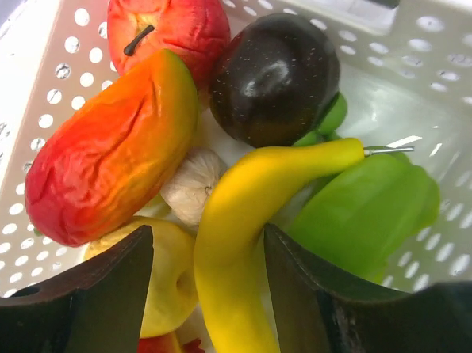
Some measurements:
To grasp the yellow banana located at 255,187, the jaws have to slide right.
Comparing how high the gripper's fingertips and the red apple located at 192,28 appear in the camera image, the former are lower.
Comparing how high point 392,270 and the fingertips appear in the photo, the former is lower.
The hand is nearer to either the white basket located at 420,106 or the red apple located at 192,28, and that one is the red apple.
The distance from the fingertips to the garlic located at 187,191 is 26 millimetres.
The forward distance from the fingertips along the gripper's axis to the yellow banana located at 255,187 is 8 millimetres.
